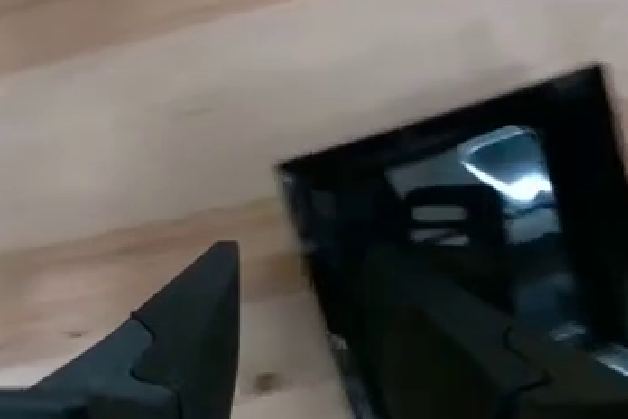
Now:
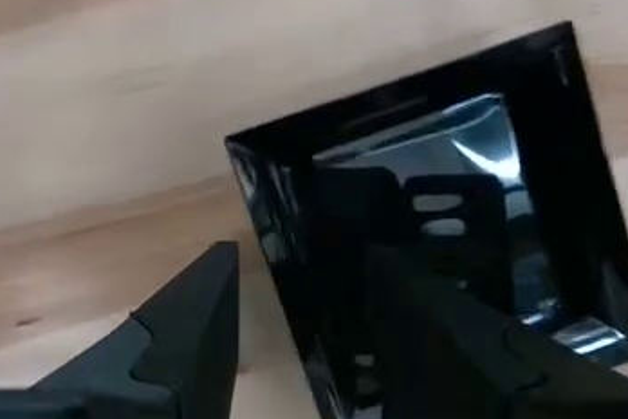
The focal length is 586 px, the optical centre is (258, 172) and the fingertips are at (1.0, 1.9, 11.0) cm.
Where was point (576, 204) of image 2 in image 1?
[606, 234]
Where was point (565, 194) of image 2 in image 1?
[594, 223]
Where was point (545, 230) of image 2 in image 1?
[574, 256]
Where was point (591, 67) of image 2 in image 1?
[619, 104]
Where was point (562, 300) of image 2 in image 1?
[588, 325]
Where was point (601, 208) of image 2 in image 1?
[626, 237]
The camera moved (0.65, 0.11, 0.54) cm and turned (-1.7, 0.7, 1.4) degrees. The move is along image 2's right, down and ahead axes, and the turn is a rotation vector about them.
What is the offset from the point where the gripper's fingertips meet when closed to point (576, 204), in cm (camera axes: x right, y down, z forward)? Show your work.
In image 1: (606, 234)
Lens distortion: small
Without the rotation = (606, 234) rotated by (1.7, -0.7, -1.4) degrees = (597, 208)
Disparity in x = 597 - 576 = 21 px
Pixels from centre = 597 - 258 = 339 px
Depth = (focal length * move right - pixels from centre * move ahead) / disparity = (586 * 0.65 - 339 * 0.54) / 21 = (380.9 - 183.06) / 21 = 197.84 / 21 = 9.4 cm
Right of the camera = (x - centre x) * depth / focal length = (576 - 258) * 9.4 / 586 = 5.1 cm
Down from the camera = (y - centre y) * depth / focal length = (204 - 172) * 9.4 / 586 = 0.5 cm
Offset = (right, down, depth) - fingertips = (5.1, 0.5, 9.4) - (1.0, 1.9, 11.0) = (4.1, -1.4, -1.6) cm
If I closed now, would that point be between the fingertips? maybe
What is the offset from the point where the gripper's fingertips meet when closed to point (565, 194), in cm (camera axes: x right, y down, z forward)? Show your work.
In image 1: (594, 223)
Lens distortion: small
Without the rotation = (594, 223) rotated by (1.7, -0.7, -1.4) degrees = (585, 197)
Disparity in x = 585 - 565 = 20 px
Pixels from centre = 585 - 258 = 327 px
Depth = (focal length * move right - pixels from centre * move ahead) / disparity = (586 * 0.65 - 327 * 0.54) / 20 = (380.9 - 176.58) / 20 = 204.32 / 20 = 10.2 cm
Right of the camera = (x - centre x) * depth / focal length = (565 - 258) * 10.2 / 586 = 5.3 cm
Down from the camera = (y - centre y) * depth / focal length = (194 - 172) * 10.2 / 586 = 0.4 cm
Offset = (right, down, depth) - fingertips = (5.3, 0.4, 10.2) - (1.0, 1.9, 11.0) = (4.3, -1.5, -0.8) cm
If I closed now, would that point be between the fingertips? maybe
